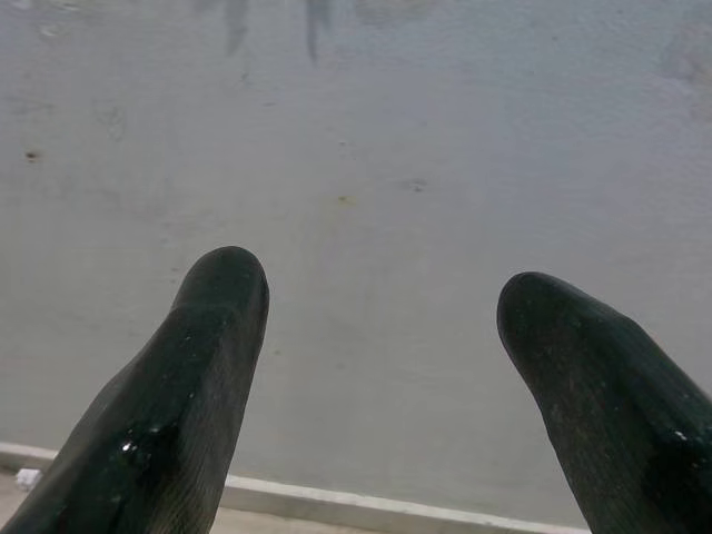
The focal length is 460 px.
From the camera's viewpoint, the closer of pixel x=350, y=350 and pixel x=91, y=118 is pixel x=91, y=118.
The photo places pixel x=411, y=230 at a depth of 19.9 in.
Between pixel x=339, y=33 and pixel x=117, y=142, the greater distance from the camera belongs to pixel x=117, y=142.
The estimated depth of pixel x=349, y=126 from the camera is 17.6 in.
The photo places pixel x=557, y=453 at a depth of 3.2 in.
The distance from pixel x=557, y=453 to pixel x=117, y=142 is 20.1 in.
